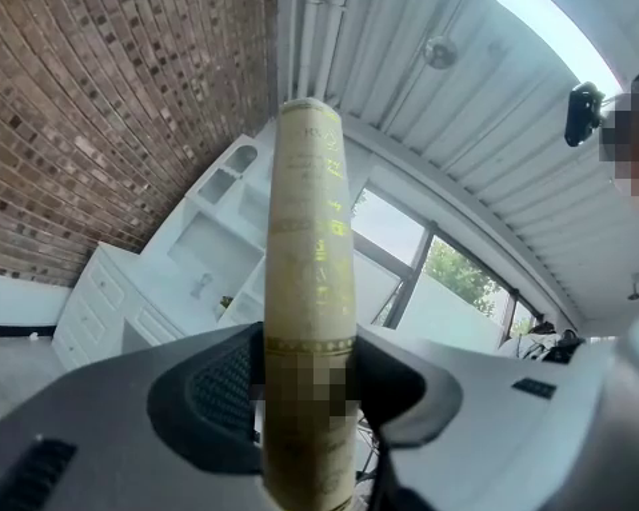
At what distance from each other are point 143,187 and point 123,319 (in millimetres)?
760

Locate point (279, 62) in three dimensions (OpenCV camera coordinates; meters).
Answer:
(-0.305, -1.588, 1.198)

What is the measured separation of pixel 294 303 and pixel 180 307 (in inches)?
43.51

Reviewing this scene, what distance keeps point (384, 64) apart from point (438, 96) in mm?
498

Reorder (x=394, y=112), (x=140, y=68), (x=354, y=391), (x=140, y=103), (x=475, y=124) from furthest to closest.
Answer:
1. (x=394, y=112)
2. (x=475, y=124)
3. (x=140, y=103)
4. (x=140, y=68)
5. (x=354, y=391)

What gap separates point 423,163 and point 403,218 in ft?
2.067

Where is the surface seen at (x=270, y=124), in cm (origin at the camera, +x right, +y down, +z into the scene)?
(-48.6, -131.3, 173.3)

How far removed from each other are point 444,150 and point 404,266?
3.931 feet

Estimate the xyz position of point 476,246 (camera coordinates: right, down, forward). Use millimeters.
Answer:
(1825, -62, 2050)

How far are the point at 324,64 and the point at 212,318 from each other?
185.3cm

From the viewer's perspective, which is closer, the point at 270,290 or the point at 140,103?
the point at 270,290

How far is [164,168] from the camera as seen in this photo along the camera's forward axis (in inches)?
38.29

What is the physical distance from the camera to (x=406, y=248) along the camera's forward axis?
2.103 metres

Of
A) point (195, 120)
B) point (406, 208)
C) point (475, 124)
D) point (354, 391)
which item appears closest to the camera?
point (354, 391)

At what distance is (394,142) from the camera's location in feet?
5.840

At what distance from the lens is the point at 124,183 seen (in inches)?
30.10

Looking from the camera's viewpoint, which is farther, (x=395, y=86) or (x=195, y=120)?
(x=395, y=86)

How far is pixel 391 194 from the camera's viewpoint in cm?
210.4

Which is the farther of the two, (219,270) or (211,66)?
(219,270)

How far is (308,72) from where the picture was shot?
1177 mm

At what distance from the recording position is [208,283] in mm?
1232

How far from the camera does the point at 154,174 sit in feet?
3.017

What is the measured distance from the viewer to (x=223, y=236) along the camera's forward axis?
4.703ft
